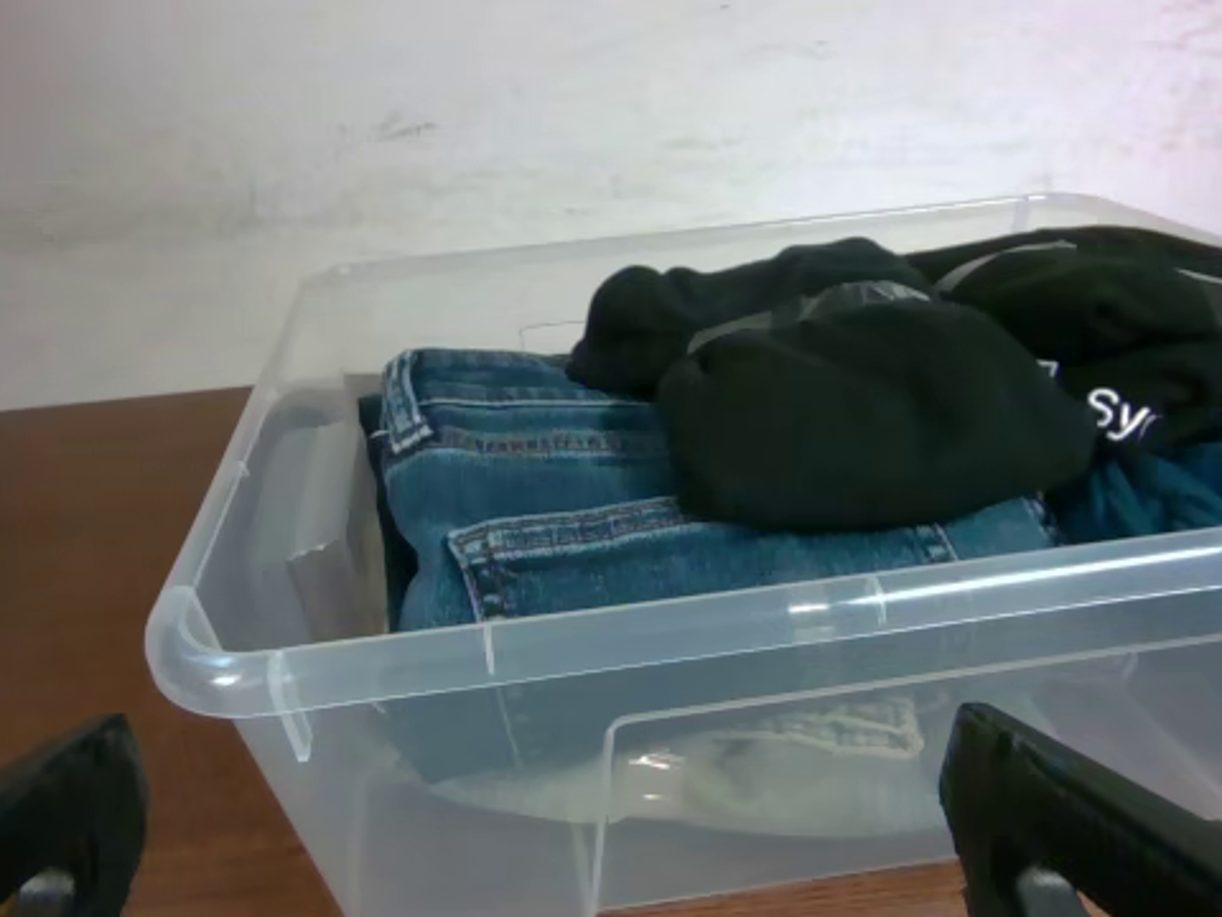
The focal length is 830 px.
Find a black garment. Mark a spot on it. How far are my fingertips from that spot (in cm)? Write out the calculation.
Where the fingertips would meet: pixel (539, 753), depth ~ 9.5 cm
Black garment: pixel (861, 419), depth ~ 23.9 cm
Forward = object depth - fingertip depth = 23.9 - 9.5 = 14.4 cm
Right of the fingertips ~ 9.2 cm
Down from the fingertips ~ -4.6 cm
Distance = sqrt(forward**2 + right**2 + down**2) = sqrt(14.4**2 + 9.2**2 + (-4.6)**2) = 17.7 cm
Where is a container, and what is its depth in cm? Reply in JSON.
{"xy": [574, 762], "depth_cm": 20.8}
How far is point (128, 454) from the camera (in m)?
0.543
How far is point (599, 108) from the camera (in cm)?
54.5
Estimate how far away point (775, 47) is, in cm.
53.2
